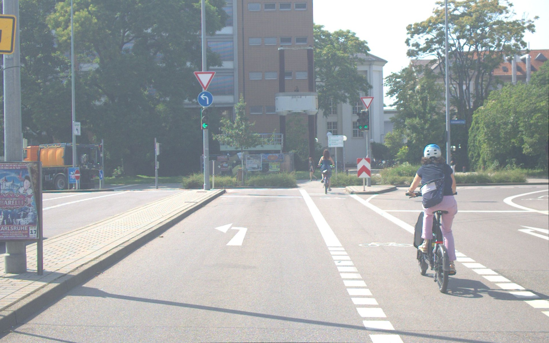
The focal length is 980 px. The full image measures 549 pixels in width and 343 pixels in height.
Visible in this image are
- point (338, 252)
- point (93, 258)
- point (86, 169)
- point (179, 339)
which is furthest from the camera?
point (86, 169)

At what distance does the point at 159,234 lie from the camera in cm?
1722

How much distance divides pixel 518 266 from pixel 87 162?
50.8 metres

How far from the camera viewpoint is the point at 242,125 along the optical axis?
65.6 m

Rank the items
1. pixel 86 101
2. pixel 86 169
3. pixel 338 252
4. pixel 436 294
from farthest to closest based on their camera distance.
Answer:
pixel 86 101 → pixel 86 169 → pixel 338 252 → pixel 436 294

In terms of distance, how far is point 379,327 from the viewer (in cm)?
871

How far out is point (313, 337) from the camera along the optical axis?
825cm

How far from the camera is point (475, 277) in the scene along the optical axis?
40.5 feet

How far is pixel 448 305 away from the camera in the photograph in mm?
10095

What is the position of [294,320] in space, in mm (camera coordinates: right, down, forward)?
(207, 1415, 9139)

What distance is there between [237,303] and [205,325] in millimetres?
1254

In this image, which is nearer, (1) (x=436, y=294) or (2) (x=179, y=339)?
(2) (x=179, y=339)

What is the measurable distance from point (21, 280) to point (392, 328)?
4270 millimetres

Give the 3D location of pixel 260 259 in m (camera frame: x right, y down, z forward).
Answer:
(-0.18, 1.31, 14.02)

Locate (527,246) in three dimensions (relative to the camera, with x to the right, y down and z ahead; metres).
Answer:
(4.18, 1.29, 16.09)

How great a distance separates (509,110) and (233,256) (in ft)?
189

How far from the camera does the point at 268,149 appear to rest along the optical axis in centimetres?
7612

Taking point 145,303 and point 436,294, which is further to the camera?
point 436,294

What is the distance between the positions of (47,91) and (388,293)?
65.0m

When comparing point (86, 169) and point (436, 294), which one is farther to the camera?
point (86, 169)

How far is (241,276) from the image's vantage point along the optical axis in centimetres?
1220

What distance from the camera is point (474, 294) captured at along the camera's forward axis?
35.6 feet

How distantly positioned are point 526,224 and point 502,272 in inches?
366
